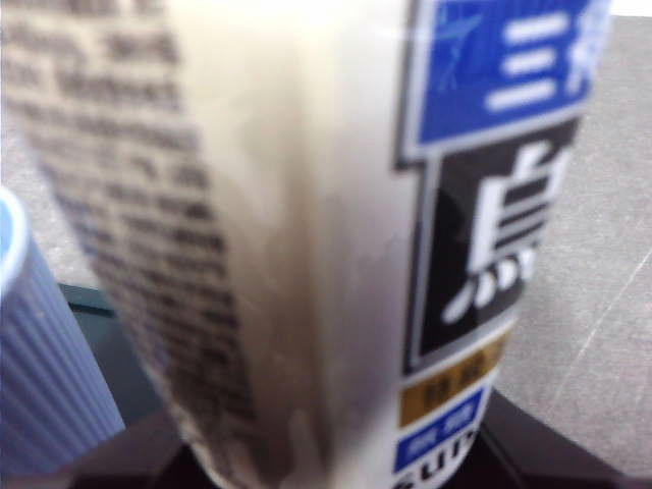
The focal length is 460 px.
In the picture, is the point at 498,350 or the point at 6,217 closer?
the point at 498,350

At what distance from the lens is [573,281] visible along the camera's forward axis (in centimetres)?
23.1

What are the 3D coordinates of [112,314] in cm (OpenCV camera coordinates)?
(-11.0, 3.6, 23.0)

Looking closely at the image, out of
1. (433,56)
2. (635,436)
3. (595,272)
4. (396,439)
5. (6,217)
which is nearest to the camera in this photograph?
(433,56)

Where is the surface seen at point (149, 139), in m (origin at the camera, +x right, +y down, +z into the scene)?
(-0.019, -0.011, 0.047)

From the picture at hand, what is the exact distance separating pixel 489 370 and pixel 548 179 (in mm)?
31

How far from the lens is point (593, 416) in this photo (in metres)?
0.18

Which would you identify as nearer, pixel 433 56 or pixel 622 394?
pixel 433 56

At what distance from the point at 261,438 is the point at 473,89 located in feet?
0.17

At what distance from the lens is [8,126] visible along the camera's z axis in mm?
372

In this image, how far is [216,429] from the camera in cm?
6.6

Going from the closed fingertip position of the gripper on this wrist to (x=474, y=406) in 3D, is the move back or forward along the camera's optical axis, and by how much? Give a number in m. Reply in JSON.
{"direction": "back", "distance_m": 0.051}

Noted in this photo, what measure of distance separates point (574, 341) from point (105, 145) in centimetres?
21.3

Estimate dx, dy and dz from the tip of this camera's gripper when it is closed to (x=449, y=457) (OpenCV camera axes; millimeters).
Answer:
(18, 5, -49)

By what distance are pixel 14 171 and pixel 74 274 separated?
0.443 ft

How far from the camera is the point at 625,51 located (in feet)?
1.38

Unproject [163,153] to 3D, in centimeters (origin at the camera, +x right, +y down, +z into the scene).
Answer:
(-1.7, -0.9, 4.7)

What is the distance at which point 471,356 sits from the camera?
6.4cm

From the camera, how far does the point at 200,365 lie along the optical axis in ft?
0.20

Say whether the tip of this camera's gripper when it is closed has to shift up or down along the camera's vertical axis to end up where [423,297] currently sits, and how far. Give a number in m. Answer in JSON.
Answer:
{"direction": "up", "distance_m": 0.023}

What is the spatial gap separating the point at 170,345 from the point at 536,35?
5.6cm

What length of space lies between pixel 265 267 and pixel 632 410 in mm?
194

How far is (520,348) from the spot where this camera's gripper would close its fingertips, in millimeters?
118

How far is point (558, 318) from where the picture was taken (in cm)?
21.6

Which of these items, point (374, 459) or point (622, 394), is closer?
point (374, 459)

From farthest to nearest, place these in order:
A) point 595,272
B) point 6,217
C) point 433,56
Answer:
point 595,272 > point 6,217 > point 433,56

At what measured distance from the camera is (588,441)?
0.17 metres
